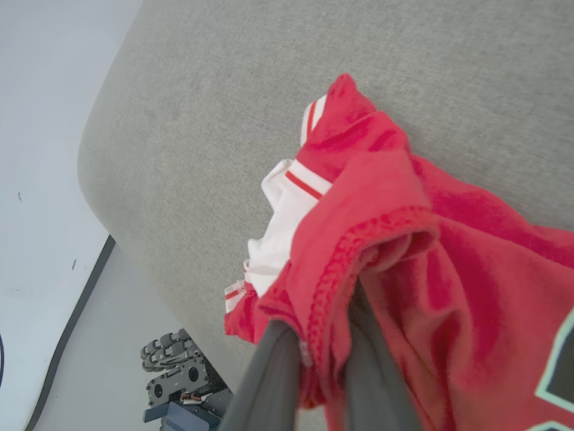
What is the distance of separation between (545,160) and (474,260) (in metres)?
0.07

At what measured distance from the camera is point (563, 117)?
0.13m

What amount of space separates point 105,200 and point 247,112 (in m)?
0.24

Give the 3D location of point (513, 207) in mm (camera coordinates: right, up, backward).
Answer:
(109, 4, -133)

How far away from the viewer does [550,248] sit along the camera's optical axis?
0.11 m

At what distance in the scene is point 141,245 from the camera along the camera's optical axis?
0.33 meters

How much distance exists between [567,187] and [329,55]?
168 millimetres

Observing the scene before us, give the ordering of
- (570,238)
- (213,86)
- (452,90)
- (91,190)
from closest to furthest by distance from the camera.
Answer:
(570,238) < (452,90) < (213,86) < (91,190)

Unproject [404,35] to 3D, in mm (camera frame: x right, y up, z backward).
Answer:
(75, 116, -183)

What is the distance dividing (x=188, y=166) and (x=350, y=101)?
18.2cm

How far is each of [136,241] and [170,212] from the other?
71mm

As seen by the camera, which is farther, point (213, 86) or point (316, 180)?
point (213, 86)

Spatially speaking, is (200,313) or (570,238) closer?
(570,238)

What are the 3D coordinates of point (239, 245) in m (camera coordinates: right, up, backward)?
(-0.036, -0.023, -0.233)

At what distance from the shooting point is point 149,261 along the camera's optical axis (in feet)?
1.03

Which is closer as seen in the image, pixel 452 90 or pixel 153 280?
pixel 452 90

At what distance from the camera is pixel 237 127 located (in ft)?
0.82

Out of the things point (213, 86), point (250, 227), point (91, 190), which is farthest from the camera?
point (91, 190)

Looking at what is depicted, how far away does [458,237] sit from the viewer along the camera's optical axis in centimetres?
11.0

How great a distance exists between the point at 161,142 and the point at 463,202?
287 mm

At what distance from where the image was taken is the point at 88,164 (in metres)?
0.42

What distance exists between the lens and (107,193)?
381 mm

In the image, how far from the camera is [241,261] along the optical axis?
23.0 cm
